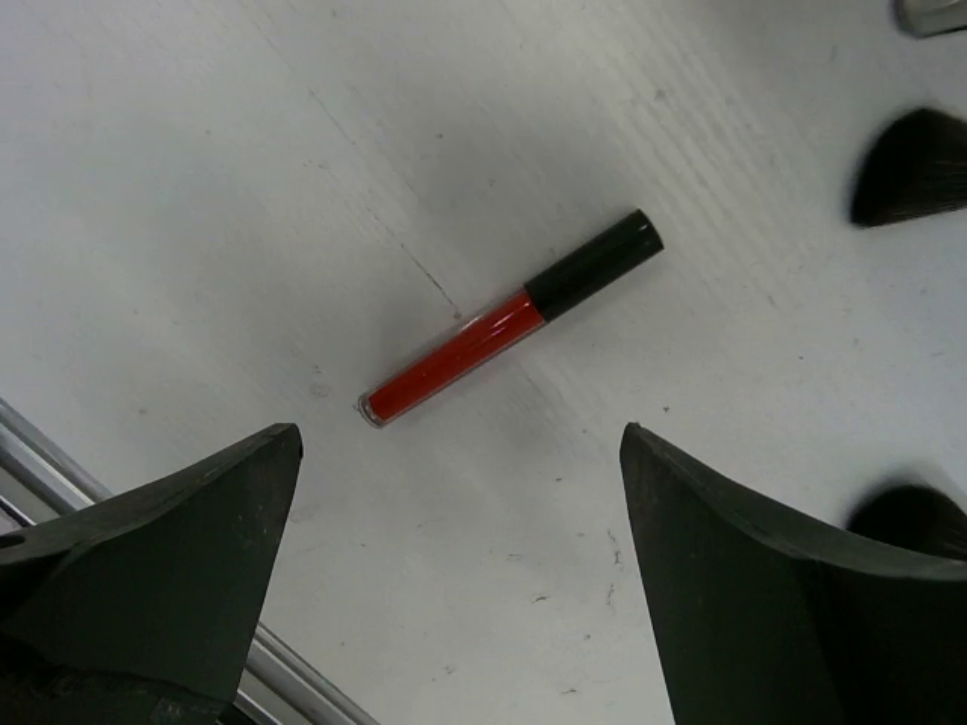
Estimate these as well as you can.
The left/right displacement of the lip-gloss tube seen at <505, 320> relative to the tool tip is 1.2cm right.
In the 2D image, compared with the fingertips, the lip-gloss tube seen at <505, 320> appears higher.
